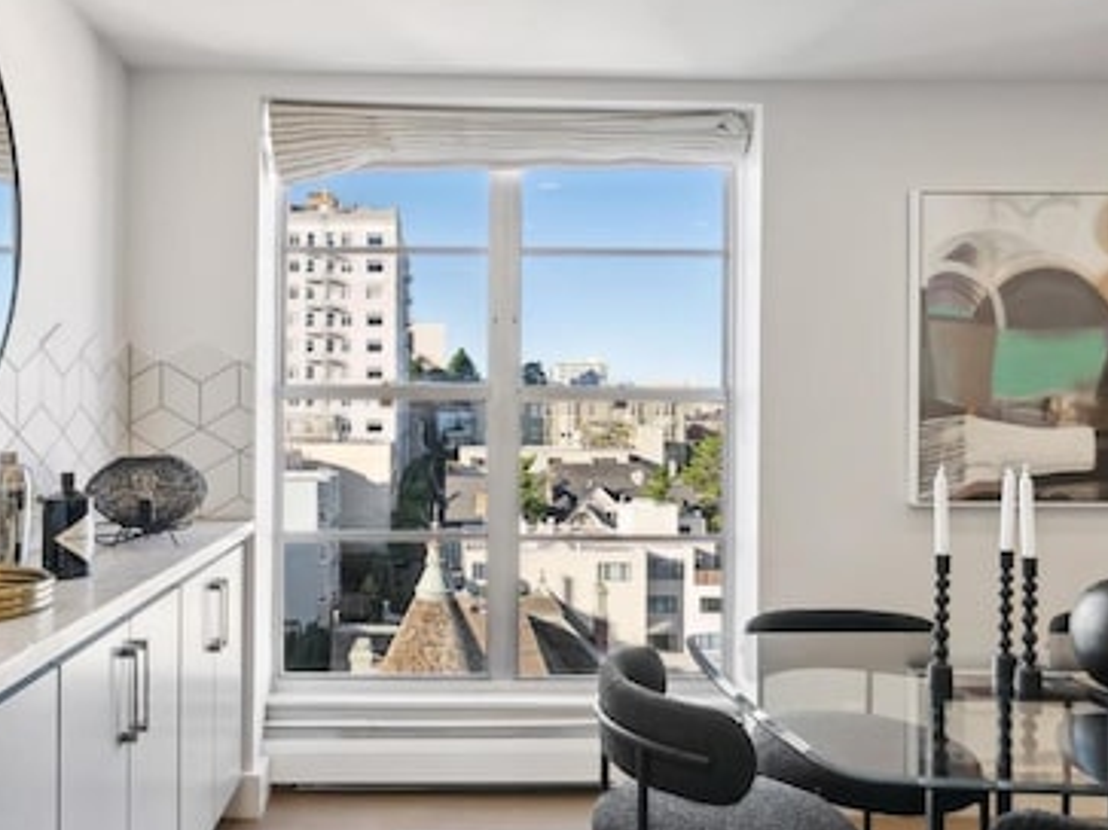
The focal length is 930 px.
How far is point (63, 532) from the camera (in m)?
1.99
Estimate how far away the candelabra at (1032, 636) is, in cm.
192.7
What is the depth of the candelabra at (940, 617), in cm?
192.4
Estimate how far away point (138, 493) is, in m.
2.56
